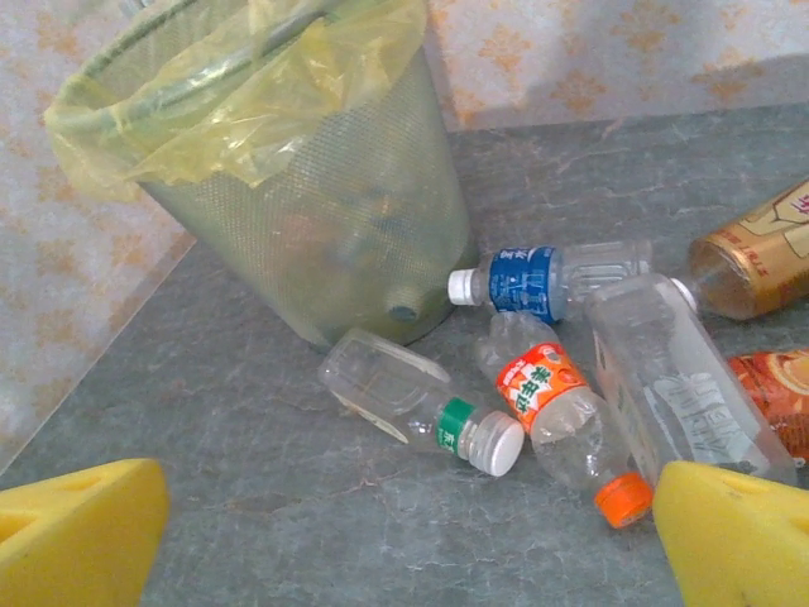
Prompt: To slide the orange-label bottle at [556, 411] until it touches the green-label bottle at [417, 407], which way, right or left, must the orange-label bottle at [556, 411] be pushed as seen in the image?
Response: Left.

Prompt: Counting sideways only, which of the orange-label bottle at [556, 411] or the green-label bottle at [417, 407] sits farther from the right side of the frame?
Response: The green-label bottle.

